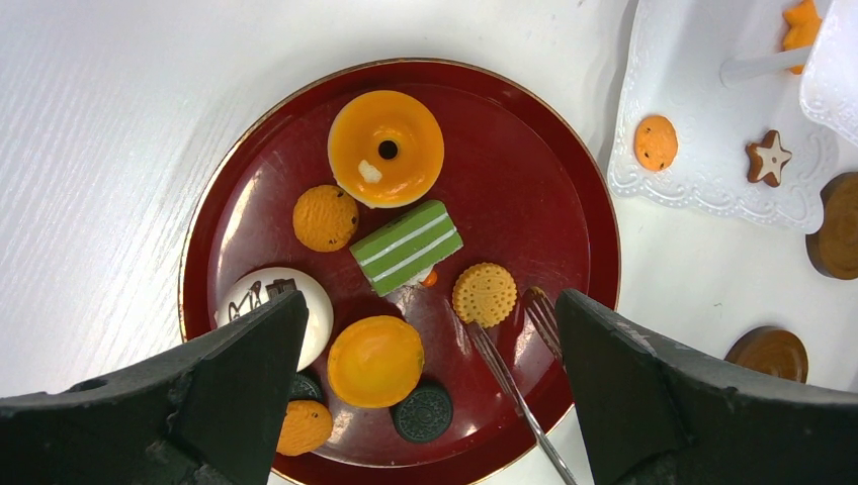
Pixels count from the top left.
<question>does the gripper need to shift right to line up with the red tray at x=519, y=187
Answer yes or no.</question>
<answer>Yes</answer>
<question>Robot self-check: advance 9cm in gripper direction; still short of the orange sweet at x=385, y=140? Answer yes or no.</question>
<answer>Yes</answer>
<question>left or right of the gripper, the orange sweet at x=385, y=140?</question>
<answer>left</answer>
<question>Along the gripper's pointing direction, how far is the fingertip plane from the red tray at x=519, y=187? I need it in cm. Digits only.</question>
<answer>15.7</answer>
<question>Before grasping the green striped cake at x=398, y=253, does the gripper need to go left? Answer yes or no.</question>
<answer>Yes</answer>
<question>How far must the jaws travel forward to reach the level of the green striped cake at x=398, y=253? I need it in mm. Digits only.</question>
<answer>89</answer>
